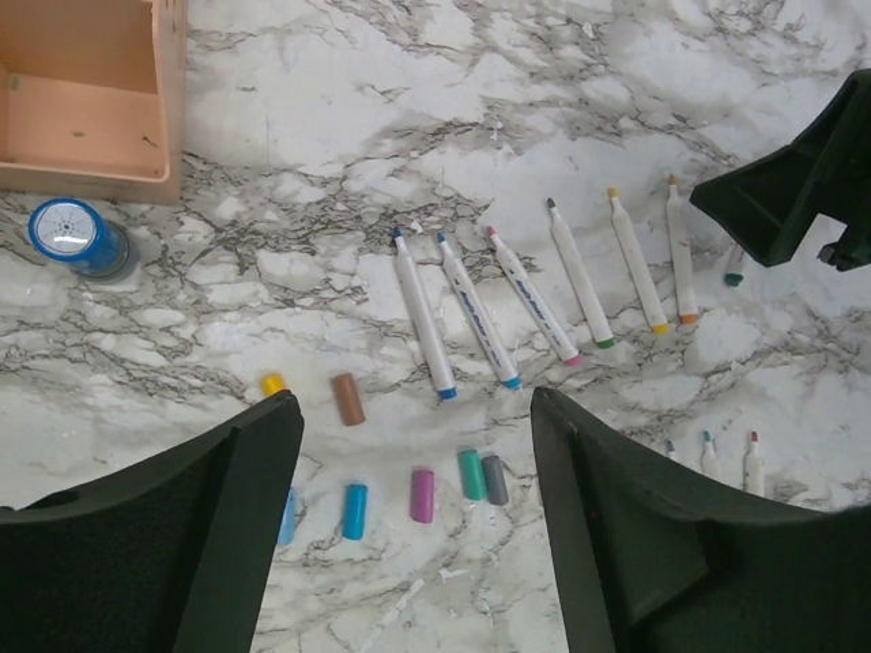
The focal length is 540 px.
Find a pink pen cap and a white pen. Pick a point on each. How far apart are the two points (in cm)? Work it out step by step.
Pink pen cap: pixel (422, 476), depth ≈ 33.1 cm
White pen: pixel (527, 293), depth ≈ 35.7 cm
Gap in the image plane ≈ 13.5 cm
Depth gap = 35.7 − 33.1 = 2.6 cm
Total distance = √(gap in the image plane² + depth gap²) = √(13.5² + 2.6²) = 13.7 cm
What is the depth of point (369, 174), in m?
0.333
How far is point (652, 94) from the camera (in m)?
0.408
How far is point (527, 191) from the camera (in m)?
0.369
